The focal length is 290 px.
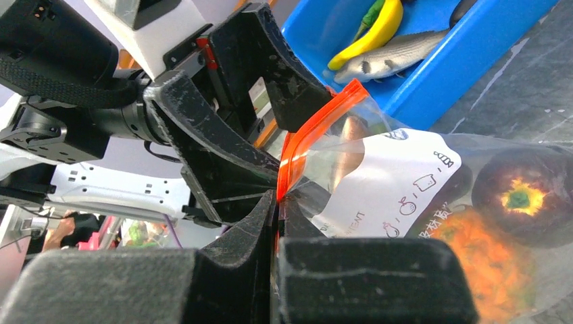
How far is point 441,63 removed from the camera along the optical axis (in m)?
0.28

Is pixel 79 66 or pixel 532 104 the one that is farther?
pixel 532 104

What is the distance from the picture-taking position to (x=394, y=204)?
0.14m

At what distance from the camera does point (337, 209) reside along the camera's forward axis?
136mm

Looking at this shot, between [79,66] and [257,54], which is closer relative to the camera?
[79,66]

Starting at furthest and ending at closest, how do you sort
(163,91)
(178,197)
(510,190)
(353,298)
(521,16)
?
(178,197)
(521,16)
(510,190)
(163,91)
(353,298)

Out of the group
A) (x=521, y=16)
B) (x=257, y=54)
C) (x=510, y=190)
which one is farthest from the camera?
(x=521, y=16)

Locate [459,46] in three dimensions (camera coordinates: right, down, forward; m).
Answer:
(0.164, -0.112, 0.283)

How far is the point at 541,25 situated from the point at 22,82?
1.609ft

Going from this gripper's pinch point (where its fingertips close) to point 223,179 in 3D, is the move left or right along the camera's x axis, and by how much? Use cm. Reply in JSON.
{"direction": "left", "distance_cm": 3.6}

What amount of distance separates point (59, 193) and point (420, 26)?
23.59 inches

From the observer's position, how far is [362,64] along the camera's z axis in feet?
1.48

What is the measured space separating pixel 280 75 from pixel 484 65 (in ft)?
0.89

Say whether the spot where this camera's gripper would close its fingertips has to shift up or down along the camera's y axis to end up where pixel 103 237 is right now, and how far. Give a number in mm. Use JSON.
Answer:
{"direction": "down", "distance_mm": 313}

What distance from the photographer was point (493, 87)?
356 mm

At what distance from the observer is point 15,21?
14.6cm

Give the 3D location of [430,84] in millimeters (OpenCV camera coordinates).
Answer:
(143, -79, 301)

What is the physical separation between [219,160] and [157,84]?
0.185 feet

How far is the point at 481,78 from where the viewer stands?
0.37 m

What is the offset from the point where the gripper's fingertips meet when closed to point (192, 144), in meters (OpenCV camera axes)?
(-0.047, -0.028, 0.007)

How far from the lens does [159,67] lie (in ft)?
0.52

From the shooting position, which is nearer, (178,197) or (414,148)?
(414,148)

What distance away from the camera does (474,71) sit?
0.34 metres

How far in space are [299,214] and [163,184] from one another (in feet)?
1.46

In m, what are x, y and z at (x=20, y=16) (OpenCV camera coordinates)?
(-0.137, -0.073, 0.147)

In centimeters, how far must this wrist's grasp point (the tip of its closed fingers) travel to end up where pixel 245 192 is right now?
3.7

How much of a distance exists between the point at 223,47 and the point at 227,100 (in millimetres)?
35
